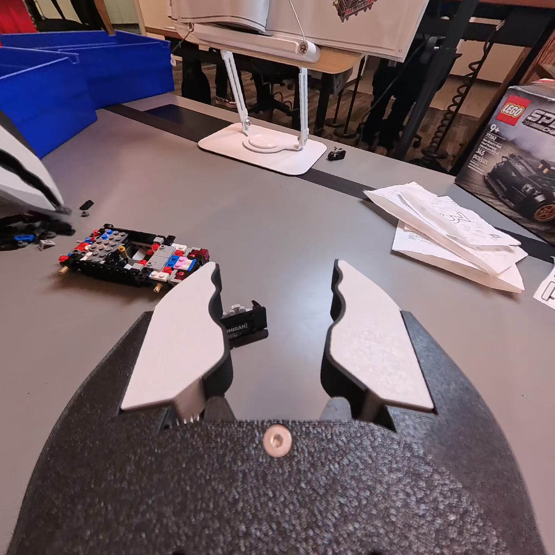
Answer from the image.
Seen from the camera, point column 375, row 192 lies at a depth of 36.3 centimetres.
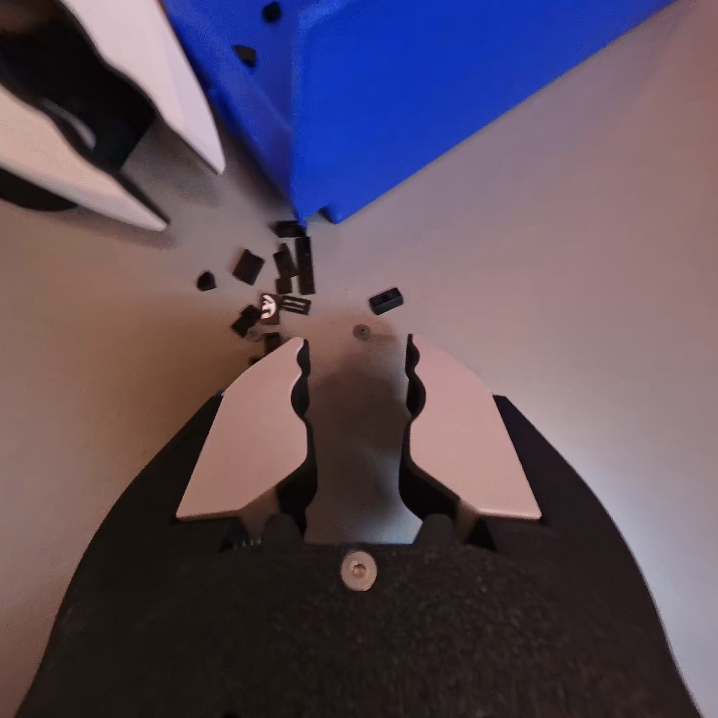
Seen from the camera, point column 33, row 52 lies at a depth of 16.4 centimetres.
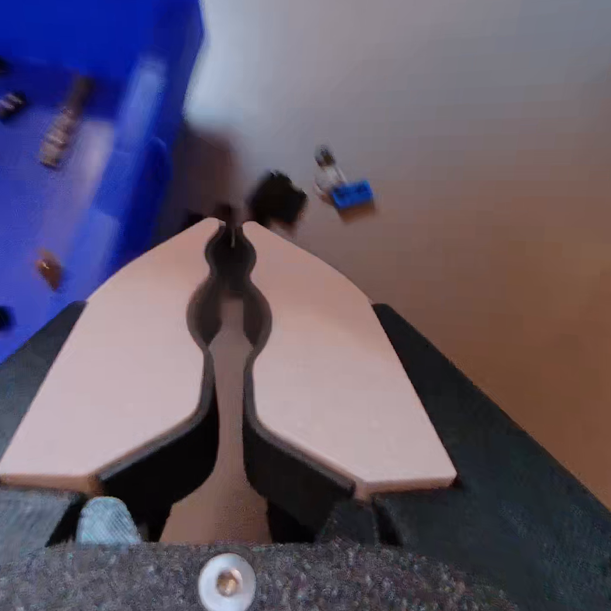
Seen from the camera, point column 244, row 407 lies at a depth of 7.5 centimetres.
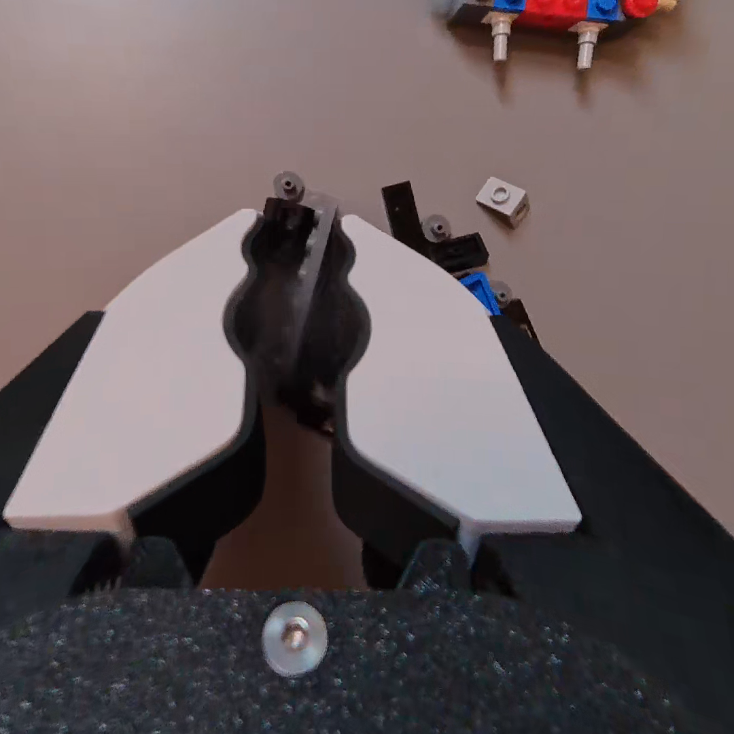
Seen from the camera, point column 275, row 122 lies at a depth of 13.6 centimetres.
